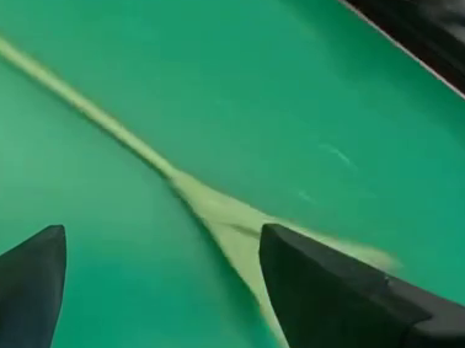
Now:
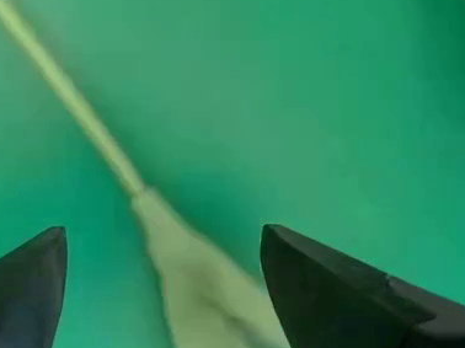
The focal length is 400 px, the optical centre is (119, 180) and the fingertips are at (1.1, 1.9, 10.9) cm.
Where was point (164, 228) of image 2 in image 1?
[200, 194]
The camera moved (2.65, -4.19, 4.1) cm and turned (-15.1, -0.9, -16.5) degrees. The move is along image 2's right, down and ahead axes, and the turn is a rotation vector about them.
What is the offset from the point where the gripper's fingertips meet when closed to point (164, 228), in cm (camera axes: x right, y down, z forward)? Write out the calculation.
Same point in image 1: (200, 194)
Lens distortion: small
Corrected for the turn = (200, 194) rotated by (15.1, 0.9, 16.5) degrees = (216, 113)
Parallax in y = 113 − 228 = -115 px
Pixels from centre = 113 − 180 = -67 px
Depth = (focal length × move down − pixels from centre × move ahead) ÷ parallax = (400 × (-4.19) − (-67) × 4.1) ÷ (-115) = (-1676 − (-274.7)) ÷ (-115) = -1401.3 ÷ (-115) = 12.2 cm
Right of the camera = (x − centre x) × depth ÷ focal length = (164 − 119) × 12.2 ÷ 400 = 1.4 cm
Down from the camera = (y − centre y) × depth ÷ focal length = (228 − 180) × 12.2 ÷ 400 = 1.5 cm
Offset = (right, down, depth) − fingertips = (1.4, 1.5, 12.2) − (1.1, 1.9, 10.9) = (0.3, -0.4, 1.3) cm
Would the fingertips close on that exact spot? maybe
